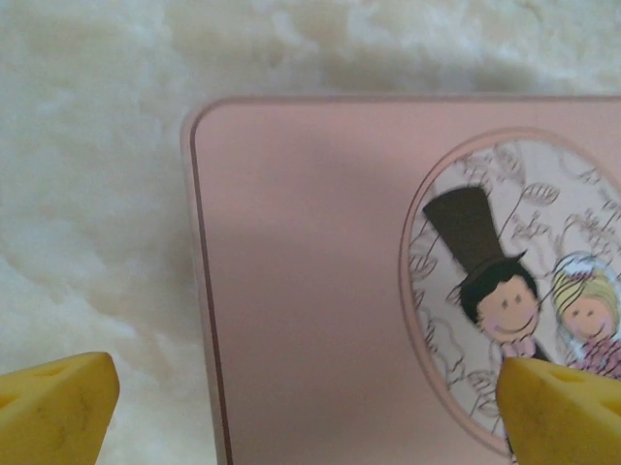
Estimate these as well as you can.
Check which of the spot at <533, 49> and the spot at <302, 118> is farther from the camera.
the spot at <533, 49>

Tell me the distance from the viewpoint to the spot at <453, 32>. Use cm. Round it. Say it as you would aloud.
twenty-seven centimetres

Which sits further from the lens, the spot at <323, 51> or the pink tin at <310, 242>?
the spot at <323, 51>

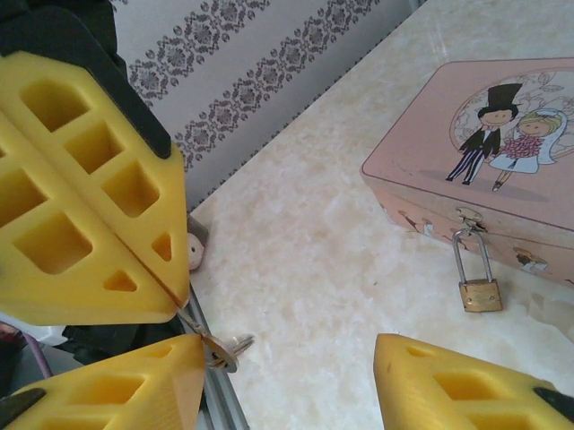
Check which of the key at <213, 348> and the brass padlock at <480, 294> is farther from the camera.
the brass padlock

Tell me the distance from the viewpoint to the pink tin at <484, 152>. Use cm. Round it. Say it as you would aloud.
thirty centimetres

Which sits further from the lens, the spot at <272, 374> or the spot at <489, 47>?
the spot at <489, 47>

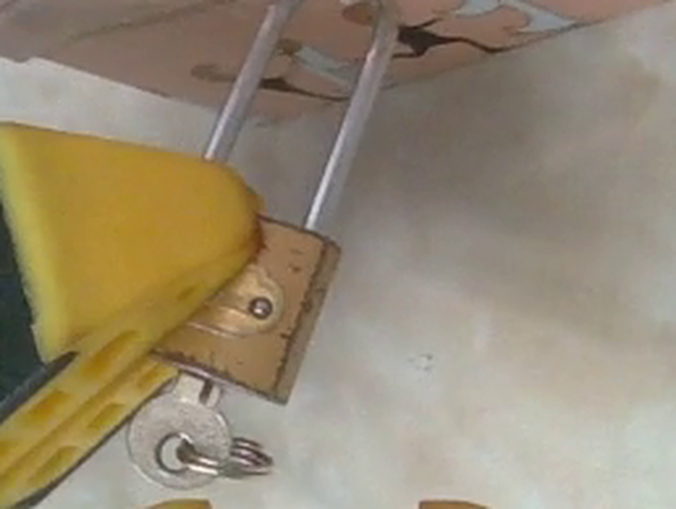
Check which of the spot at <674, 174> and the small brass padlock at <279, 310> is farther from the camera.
the spot at <674, 174>

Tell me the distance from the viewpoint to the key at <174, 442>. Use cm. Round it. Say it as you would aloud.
seventeen centimetres

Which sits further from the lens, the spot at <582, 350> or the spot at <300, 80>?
the spot at <300, 80>

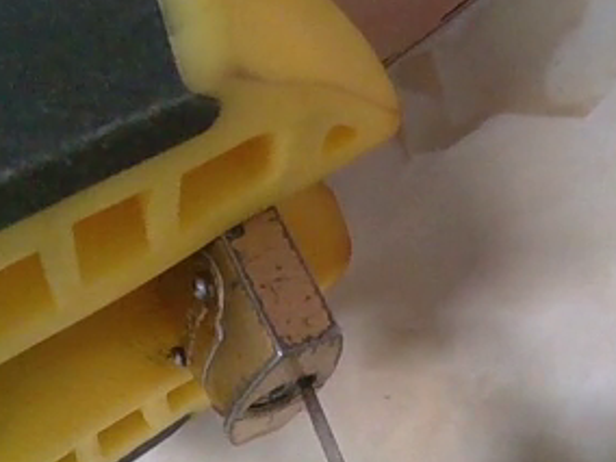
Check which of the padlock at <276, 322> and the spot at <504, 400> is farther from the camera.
the spot at <504, 400>

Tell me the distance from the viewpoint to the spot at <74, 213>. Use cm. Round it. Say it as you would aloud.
seven centimetres

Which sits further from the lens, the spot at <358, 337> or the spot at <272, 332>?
the spot at <358, 337>

